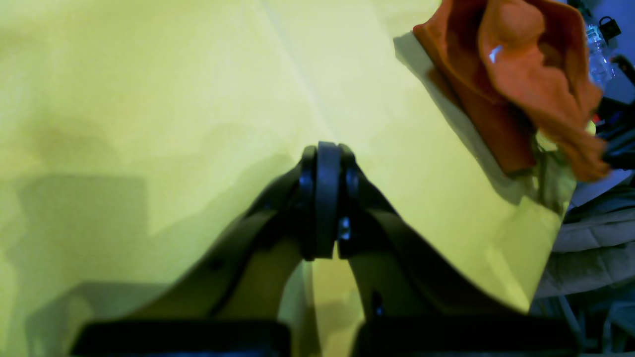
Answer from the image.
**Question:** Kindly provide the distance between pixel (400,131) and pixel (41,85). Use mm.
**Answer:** 180mm.

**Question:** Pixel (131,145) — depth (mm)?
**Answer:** 105mm.

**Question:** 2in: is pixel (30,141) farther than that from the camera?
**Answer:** Yes.

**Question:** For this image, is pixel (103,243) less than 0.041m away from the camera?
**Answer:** No.

